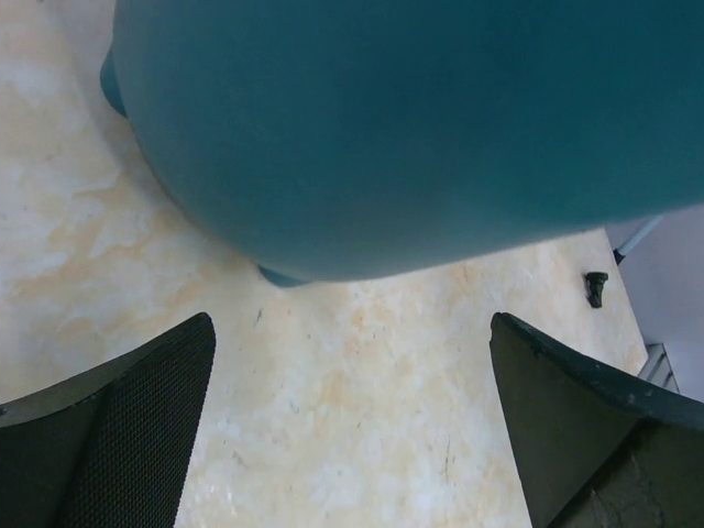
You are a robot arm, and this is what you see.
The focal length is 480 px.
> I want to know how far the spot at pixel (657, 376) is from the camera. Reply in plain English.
The spot at pixel (657, 376) appears at a camera distance of 666mm.
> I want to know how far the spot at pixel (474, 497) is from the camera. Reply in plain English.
The spot at pixel (474, 497) appears at a camera distance of 333mm.
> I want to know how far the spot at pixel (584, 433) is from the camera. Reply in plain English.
The spot at pixel (584, 433) appears at a camera distance of 89mm.
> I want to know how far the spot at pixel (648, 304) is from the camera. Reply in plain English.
The spot at pixel (648, 304) appears at a camera distance of 704mm.
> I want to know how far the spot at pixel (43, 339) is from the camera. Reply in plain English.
The spot at pixel (43, 339) appears at a camera distance of 181mm.
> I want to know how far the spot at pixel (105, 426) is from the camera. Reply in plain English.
The spot at pixel (105, 426) appears at a camera distance of 84mm.
